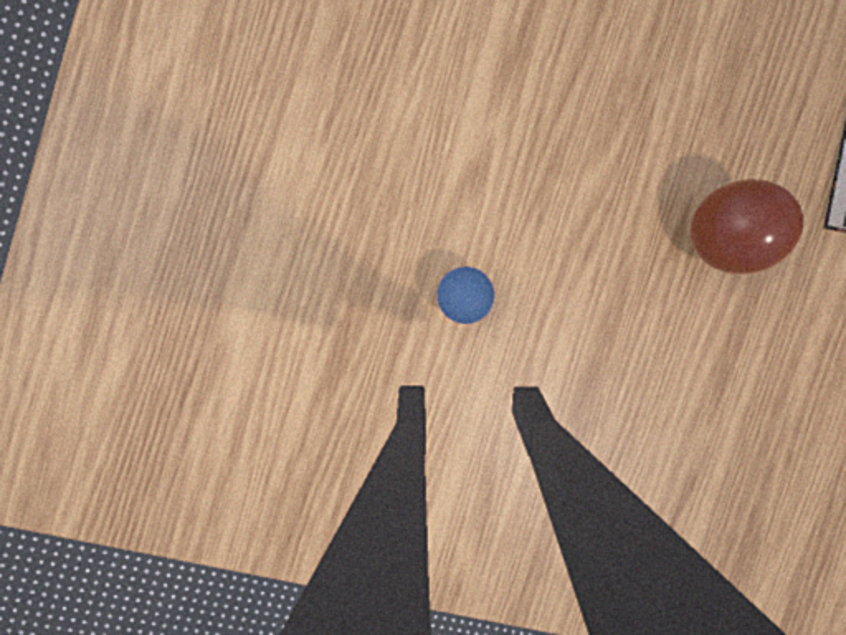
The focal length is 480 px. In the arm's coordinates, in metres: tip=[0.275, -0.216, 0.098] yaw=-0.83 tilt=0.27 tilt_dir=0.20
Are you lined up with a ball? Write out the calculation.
Ball: pixel (465, 295)
Spot straight below the gripper: (438, 367)
Error right in the picture ≈ 0.006 m
Error up in the picture ≈ 0.035 m
Picture right, in the arm's axes = (cos(yaw), sin(yaw)) = (cos(-0.83), sin(-0.83)) = (0.675, -0.738)
Picture up, in the arm's axes = (-sin(yaw), cos(yaw)) = (0.738, 0.675)
Move = error right × picture right + error up × picture up = 0.006 × (0.675, -0.738) + 0.035 × (0.738, 0.675) = (0.030, 0.019) m
Goal = tip + move = (0.275, -0.216) + (0.030, 0.019) = (0.305, -0.197) m
Length of the move = √(0.030² + 0.019²) = 0.036 m
Lined up (within 0.02 m)? 0.036 ≥ 0.02, so no
